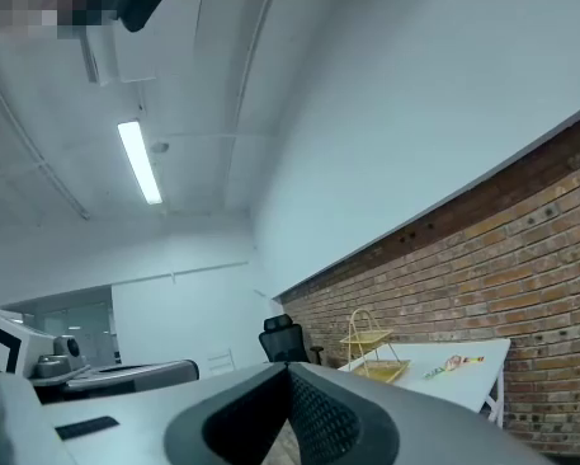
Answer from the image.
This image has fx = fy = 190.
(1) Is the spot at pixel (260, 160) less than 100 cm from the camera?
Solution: no
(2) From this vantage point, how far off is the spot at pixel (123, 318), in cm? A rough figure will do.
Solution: 202 cm
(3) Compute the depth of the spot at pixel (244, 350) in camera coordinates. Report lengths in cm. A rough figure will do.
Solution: 246 cm
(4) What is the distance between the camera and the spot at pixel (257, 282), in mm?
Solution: 3054 mm
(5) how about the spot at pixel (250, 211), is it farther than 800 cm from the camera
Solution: no
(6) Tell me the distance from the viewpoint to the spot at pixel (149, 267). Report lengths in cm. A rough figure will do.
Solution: 249 cm
